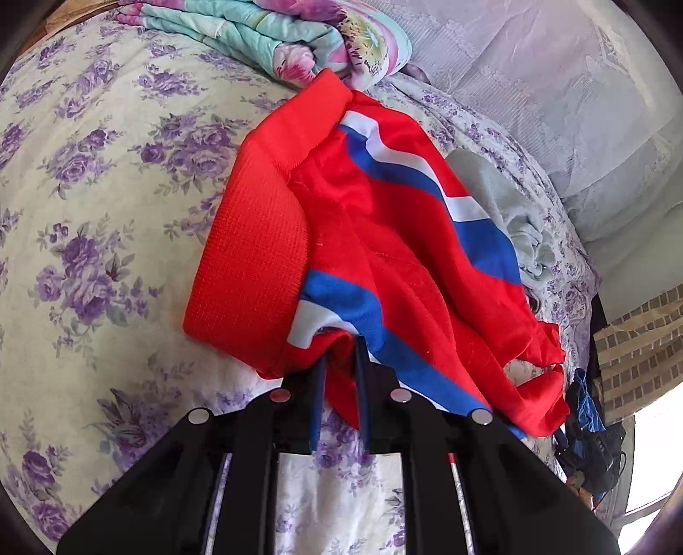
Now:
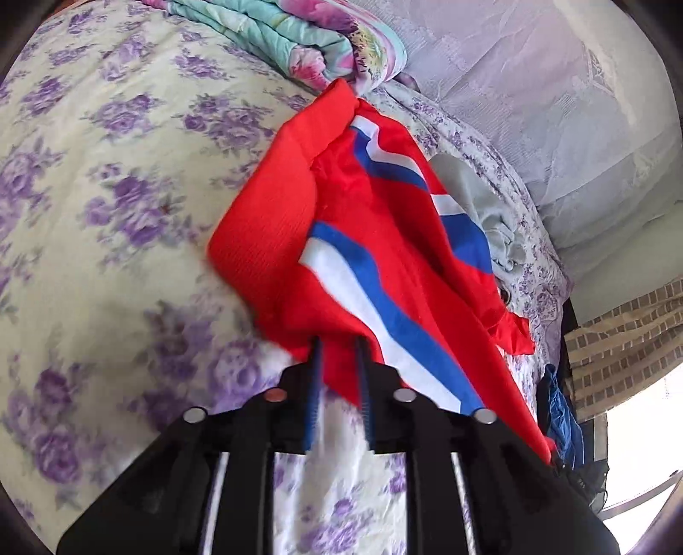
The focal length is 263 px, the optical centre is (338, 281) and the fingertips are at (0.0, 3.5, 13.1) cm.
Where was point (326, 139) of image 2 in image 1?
[306, 145]
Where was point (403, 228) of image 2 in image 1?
[410, 244]
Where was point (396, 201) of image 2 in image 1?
[402, 211]
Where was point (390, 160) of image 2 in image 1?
[396, 161]
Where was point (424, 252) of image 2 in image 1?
[436, 272]
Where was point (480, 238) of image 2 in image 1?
[505, 245]
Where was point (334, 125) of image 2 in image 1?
[315, 126]
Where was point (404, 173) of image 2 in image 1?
[412, 175]
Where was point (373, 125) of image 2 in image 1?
[370, 121]
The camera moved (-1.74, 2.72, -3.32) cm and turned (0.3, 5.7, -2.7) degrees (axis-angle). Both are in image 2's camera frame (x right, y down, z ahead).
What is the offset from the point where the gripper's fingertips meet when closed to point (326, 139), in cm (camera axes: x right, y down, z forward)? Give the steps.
In image 1: (306, 145)
Lens distortion: large, but it mostly cancels out here
With the camera's turn undone = (306, 145) rotated by (-0.3, -5.7, 2.7) degrees = (286, 143)
Shift in x = 286 - 326 = -40 px
Pixels from centre = 286 - 338 = -52 px
Depth = (focal length × move right - pixels from centre × move ahead) / shift = (263 × (-1.74) - (-52) × (-3.32)) / (-40) = (-457.62 - 172.64) / (-40) = -630.26 / (-40) = 15.8 cm
Right of the camera ≈ -0.8 cm
Down from the camera ≈ -9.5 cm
Offset = (right, down, depth) - fingertips = (-0.8, -9.5, 15.8) - (0.0, 3.5, 13.1) = (-0.8, -13.0, 2.7) cm
Is that point where the fingertips would close? no
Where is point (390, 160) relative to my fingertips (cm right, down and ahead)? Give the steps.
In image 1: (396, 161)
Lens distortion: small
With the camera's turn undone = (396, 161) rotated by (-0.3, -5.7, 2.7) degrees = (374, 167)
Shift in x = 374 - 390 = -16 px
Pixels from centre = 374 - 338 = 36 px
Depth = (focal length × move right - pixels from centre × move ahead) / shift = (263 × (-1.74) - 36 × (-3.32)) / (-16) = (-457.62 - (-119.52)) / (-16) = -338.1 / (-16) = 21.1 cm
Right of the camera ≈ 4.5 cm
Down from the camera ≈ -10.6 cm
Offset = (right, down, depth) - fingertips = (4.5, -10.6, 21.1) - (0.0, 3.5, 13.1) = (4.5, -14.1, 8.0) cm
Is that point where the fingertips would close? no
